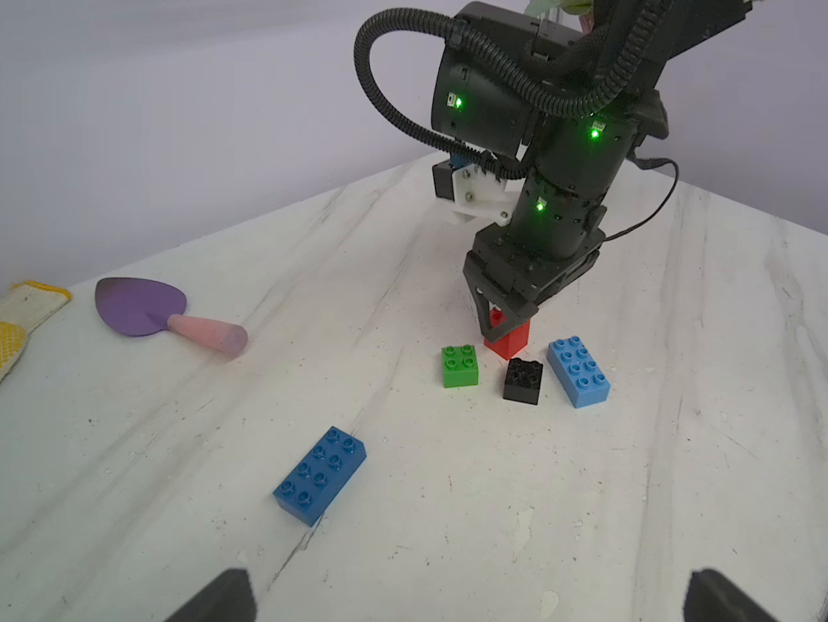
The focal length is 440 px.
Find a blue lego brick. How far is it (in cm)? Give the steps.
Position in the image: (331, 463)
Edge pixels: (303, 458), (340, 489)
Span in pixels = sqrt((340 - 303)**2 + (489 - 458)**2) = 48 px
Physical span ~ 3.7 cm
Depth = focal length * physical span / span in pixels = 440 * 3.7 / 48 = 33.9 cm
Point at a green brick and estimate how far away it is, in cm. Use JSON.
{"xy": [457, 357], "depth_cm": 41.8}
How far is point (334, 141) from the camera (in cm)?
67.7
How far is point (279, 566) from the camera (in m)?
0.30
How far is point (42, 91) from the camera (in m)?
0.44
